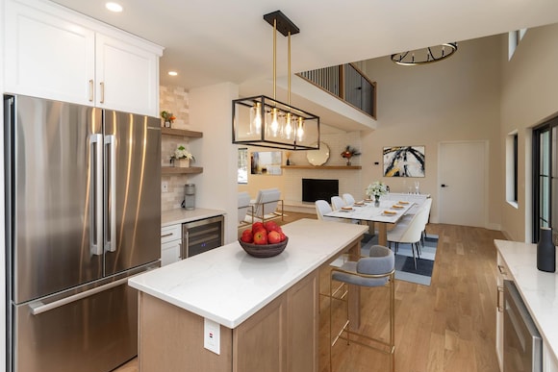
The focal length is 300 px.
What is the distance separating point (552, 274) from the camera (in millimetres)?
1541

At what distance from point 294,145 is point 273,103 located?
0.54 meters

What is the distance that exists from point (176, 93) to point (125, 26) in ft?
4.93

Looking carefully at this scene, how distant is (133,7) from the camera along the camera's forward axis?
1.88 m

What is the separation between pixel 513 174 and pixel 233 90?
551 centimetres

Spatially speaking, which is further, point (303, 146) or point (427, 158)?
point (427, 158)

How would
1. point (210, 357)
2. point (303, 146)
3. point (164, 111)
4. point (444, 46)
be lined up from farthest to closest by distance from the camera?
point (444, 46)
point (164, 111)
point (303, 146)
point (210, 357)

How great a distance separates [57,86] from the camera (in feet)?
5.93

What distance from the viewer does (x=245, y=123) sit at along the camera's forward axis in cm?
299

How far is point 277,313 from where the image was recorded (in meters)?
1.38

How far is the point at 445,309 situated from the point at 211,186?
2.84 m

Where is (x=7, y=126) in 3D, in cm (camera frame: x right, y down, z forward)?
(-149, -33, 161)

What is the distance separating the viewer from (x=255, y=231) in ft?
5.70

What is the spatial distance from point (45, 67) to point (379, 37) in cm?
232

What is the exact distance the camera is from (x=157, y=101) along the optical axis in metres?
2.42

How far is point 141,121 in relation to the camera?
218 cm

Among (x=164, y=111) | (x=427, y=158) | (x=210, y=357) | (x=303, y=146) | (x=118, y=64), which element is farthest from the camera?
(x=427, y=158)

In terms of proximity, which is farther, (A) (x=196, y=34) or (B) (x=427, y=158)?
(B) (x=427, y=158)

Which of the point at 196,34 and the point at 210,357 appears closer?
the point at 210,357

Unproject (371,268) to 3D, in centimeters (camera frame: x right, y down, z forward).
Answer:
(60, 53, 189)

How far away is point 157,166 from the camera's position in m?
2.31

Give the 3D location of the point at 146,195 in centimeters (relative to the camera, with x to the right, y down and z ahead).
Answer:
(-101, 7, 224)

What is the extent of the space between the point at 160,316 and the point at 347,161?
295 inches
